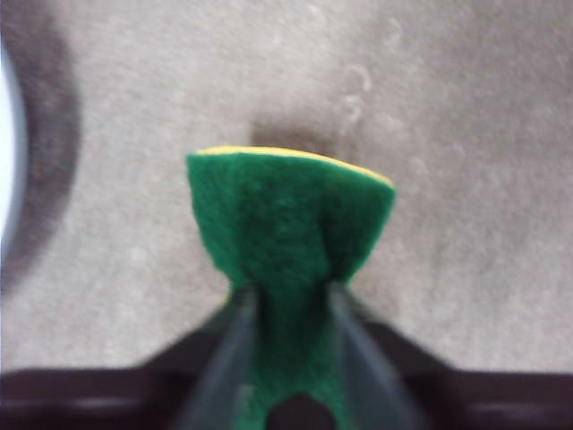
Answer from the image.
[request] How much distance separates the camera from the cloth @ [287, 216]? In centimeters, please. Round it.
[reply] 13 centimetres
